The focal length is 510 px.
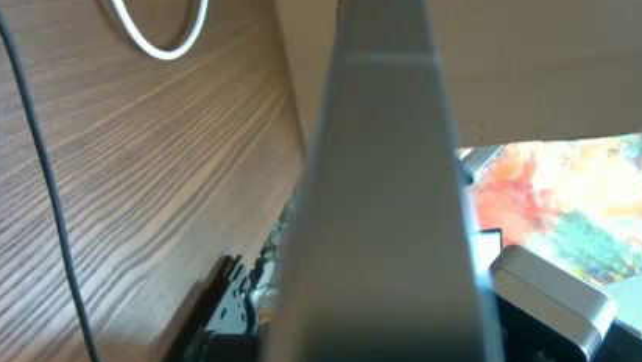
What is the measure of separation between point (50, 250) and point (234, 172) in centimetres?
31.2

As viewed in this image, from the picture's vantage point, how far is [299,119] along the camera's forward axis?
3.099 ft

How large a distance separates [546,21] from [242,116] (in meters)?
0.51

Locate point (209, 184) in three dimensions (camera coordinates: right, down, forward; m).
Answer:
(-0.126, 0.004, 0.607)

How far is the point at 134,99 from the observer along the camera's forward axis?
0.48m

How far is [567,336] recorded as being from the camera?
0.478 feet

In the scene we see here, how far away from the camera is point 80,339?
399mm

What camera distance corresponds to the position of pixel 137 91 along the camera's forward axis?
0.49 metres

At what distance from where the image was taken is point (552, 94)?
829mm

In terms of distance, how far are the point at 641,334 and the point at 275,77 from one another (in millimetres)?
745

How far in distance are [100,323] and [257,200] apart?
1.127 feet

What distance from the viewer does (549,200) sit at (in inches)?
88.97

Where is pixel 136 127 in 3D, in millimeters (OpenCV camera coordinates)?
(-165, -49, 481)

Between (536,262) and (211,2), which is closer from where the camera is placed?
(536,262)

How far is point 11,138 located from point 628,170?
2385mm

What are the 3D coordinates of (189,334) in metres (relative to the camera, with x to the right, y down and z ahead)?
(-0.131, 0.155, 0.532)

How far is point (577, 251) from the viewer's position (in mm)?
2319

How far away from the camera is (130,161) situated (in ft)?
1.54

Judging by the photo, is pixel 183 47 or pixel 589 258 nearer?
pixel 183 47

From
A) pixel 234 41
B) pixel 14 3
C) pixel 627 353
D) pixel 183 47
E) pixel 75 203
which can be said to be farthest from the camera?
pixel 234 41

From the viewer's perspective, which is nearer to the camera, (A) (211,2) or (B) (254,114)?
(A) (211,2)

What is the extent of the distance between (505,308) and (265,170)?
2.080 feet

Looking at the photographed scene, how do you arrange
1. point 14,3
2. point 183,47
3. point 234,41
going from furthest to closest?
point 234,41 > point 183,47 > point 14,3
